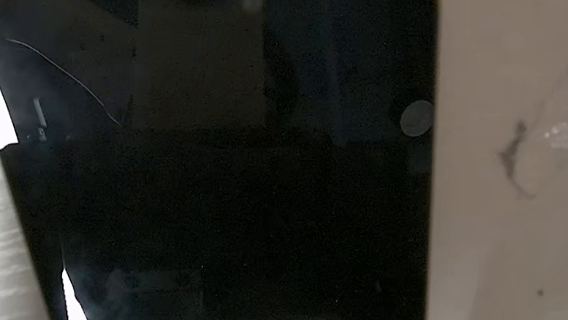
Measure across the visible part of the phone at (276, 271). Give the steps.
Real size ≈ 7.2 cm
Edges: (47, 307), (427, 248)
Size in the image = √((427 − 47)² + (307 − 248)²) = 385 px
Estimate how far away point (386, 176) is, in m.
0.09
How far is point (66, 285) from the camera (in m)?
0.09
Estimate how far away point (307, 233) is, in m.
0.09
